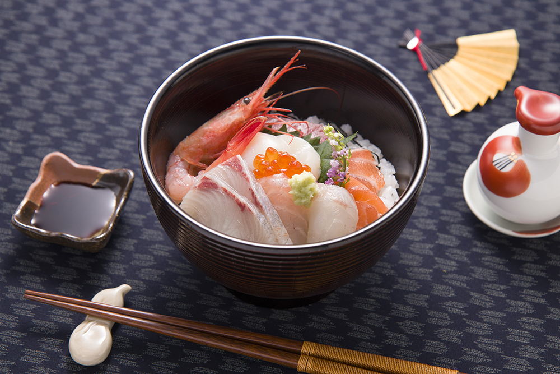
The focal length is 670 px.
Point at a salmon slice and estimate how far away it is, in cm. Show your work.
Location: (365, 202)
Opposite edges: (352, 152), (373, 220)
Span in the image = sqrt((373 - 352)**2 + (220 - 152)**2) = 71 px
Real span ~ 3.7 cm
Depth = focal length * real span / span in the image = 670 * 3.7 / 71 = 34.9 cm
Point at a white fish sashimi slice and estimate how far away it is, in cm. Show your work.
Location: (235, 204)
Opposite edges: (199, 181), (291, 242)
Span in the image = sqrt((291 - 199)**2 + (242 - 181)**2) = 110 px
Real span ~ 5.3 cm
Depth = focal length * real span / span in the image = 670 * 5.3 / 110 = 32.3 cm
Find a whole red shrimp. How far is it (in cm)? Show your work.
Location: (221, 136)
Opposite edges: (166, 188), (298, 53)
Span in the image = sqrt((298 - 166)**2 + (188 - 53)**2) = 189 px
Real span ~ 10.4 cm
Depth = focal length * real span / span in the image = 670 * 10.4 / 189 = 36.9 cm
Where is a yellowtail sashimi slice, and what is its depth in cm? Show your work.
Location: (287, 206)
Opposite edges: (270, 175), (305, 243)
Span in the image = sqrt((305 - 270)**2 + (243 - 175)**2) = 76 px
Real span ~ 3.8 cm
Depth = focal length * real span / span in the image = 670 * 3.8 / 76 = 33.5 cm
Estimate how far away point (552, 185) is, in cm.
37.6
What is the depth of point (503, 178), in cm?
38.1
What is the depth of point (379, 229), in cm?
30.6
